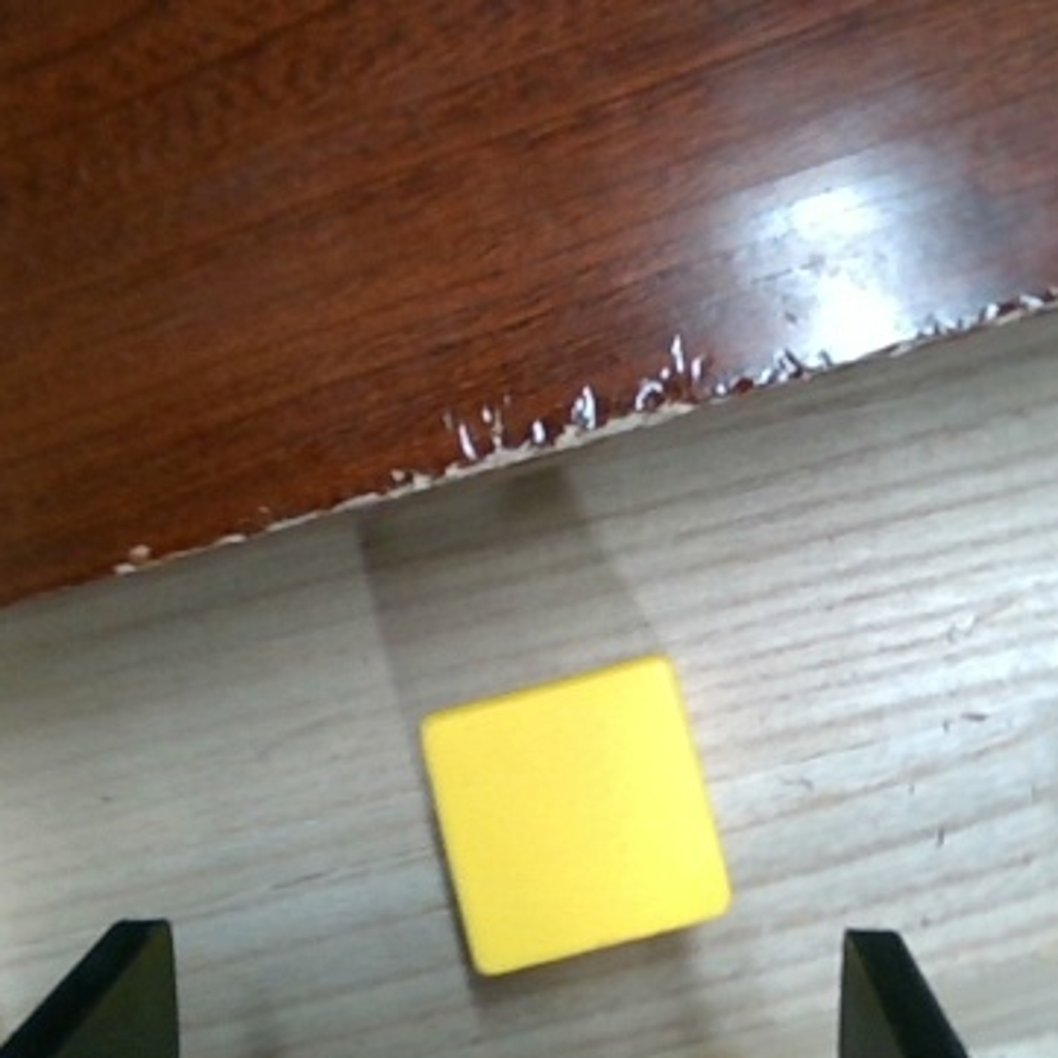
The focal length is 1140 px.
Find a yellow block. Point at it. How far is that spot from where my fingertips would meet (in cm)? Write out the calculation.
Where the fingertips would meet: pixel (518, 956), depth: about 16.4 cm
Yellow block: pixel (570, 795), depth: about 21.0 cm
Ahead = object depth - fingertip depth = 21.0 - 16.4 = 4.6 cm
Right of the fingertips: about 0.6 cm
Down from the fingertips: about -1.3 cm
Distance = sqrt(ahead^2 + right^2 + down^2) = sqrt(4.6^2 + 0.6^2 + (-1.3)^2) = 4.8 cm
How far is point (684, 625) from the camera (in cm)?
25.9
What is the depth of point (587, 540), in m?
0.262
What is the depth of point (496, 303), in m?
0.181
